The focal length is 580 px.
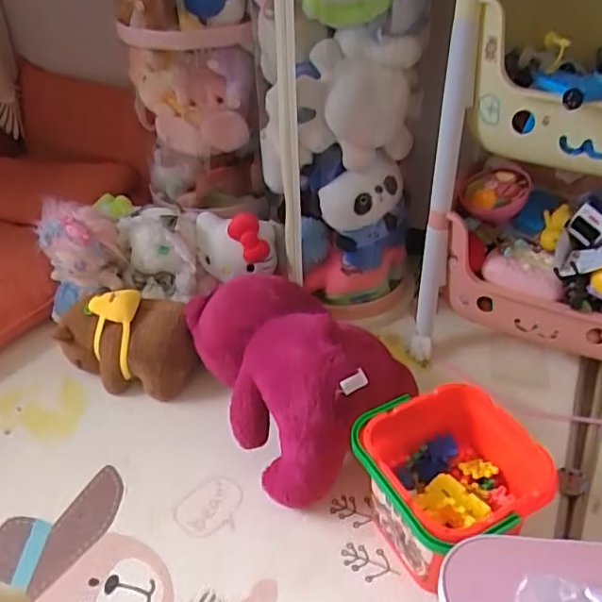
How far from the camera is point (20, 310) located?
106.5 cm

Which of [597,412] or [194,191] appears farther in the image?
[194,191]

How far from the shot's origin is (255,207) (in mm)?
1142

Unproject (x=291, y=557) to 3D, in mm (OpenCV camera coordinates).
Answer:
(-12, 318, 726)

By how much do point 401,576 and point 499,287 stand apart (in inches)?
16.94

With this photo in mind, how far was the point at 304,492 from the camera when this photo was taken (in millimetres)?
745

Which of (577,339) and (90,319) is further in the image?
(90,319)

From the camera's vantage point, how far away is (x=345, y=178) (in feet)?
2.953

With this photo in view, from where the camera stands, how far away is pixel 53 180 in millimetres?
1388

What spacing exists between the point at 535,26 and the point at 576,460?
58.3 cm

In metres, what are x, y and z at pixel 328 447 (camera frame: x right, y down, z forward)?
(0.034, 0.178, 0.709)

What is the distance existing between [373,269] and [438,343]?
17.4 cm

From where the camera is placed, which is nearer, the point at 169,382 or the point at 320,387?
the point at 320,387

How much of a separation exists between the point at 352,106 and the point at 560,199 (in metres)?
0.358

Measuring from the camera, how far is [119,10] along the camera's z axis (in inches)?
39.98

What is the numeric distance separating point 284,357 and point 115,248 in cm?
46.2

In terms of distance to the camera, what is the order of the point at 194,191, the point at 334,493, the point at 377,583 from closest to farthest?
the point at 377,583
the point at 334,493
the point at 194,191

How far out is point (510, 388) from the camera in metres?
0.929

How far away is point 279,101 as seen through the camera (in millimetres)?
805

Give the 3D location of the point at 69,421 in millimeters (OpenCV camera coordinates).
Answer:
(-367, 191, 926)

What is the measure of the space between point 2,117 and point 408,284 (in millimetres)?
1141

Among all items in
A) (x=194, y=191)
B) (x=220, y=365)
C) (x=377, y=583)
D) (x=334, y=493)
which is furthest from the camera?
(x=194, y=191)

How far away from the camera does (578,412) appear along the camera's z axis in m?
0.883
